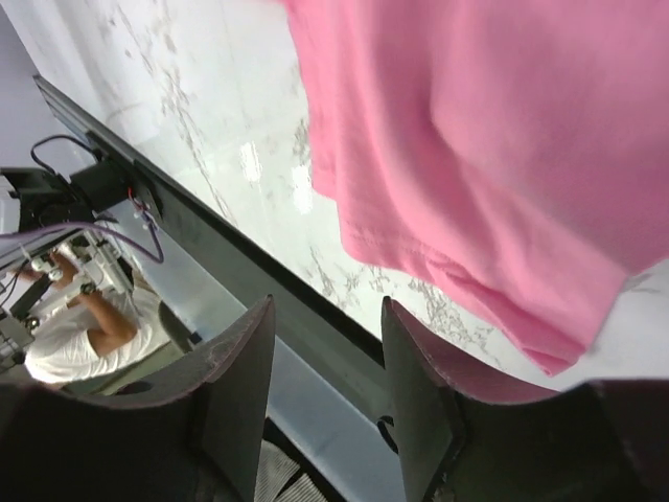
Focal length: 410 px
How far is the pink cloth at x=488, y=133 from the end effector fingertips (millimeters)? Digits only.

89

